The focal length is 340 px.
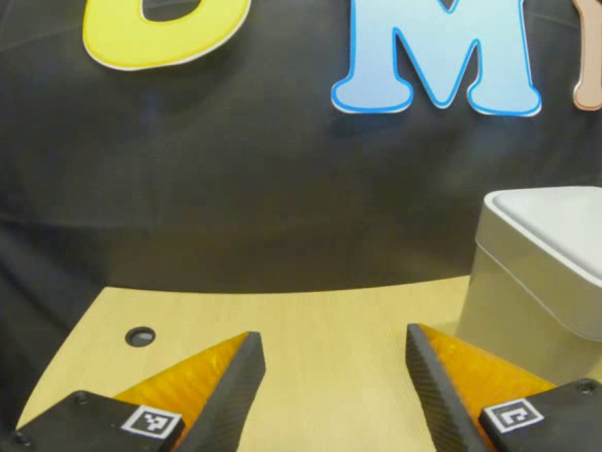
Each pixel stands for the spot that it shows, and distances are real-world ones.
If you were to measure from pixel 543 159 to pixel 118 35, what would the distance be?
77.3 cm

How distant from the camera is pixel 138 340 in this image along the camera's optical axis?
478mm

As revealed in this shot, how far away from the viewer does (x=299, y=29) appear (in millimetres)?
382

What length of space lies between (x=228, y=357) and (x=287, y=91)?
40.6cm

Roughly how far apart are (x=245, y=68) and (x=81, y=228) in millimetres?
450

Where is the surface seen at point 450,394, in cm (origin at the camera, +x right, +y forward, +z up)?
(4.7, 8.7, -6.5)

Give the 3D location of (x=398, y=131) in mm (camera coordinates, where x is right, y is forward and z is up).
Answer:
(144, 450, 157)

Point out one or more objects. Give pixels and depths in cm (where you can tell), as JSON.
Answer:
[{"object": "pale wood-grain tabletop", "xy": [330, 440]}, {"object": "garbage bin", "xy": [557, 275], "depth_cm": 17.4}]

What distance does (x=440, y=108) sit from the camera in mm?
432

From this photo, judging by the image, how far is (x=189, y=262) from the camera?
22.12 inches

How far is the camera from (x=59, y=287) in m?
0.606

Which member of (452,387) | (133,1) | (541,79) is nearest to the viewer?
(452,387)

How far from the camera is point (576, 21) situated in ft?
1.138

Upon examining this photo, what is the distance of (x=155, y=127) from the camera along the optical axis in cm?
44.5

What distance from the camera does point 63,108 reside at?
421mm

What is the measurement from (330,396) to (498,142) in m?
0.515

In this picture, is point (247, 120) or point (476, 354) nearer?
point (476, 354)
